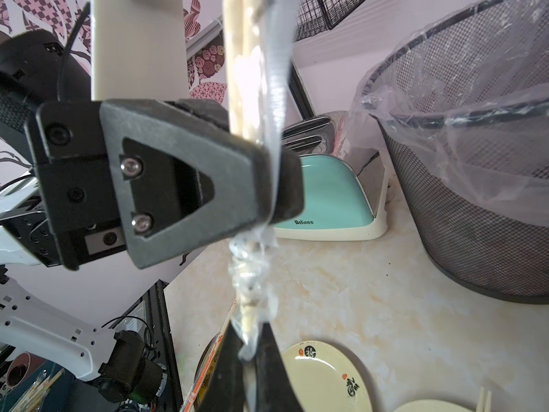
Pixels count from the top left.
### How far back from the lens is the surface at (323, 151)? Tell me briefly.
Maybe 15.5 inches.

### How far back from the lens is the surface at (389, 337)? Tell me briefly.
Maybe 14.0 inches.

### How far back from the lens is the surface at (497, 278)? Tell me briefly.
Maybe 12.1 inches.

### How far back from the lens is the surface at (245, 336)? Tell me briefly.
Maybe 2.9 inches.

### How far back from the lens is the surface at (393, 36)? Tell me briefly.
Maybe 19.6 inches.

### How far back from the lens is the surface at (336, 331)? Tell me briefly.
Maybe 15.4 inches.

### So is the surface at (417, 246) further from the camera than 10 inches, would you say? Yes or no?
Yes

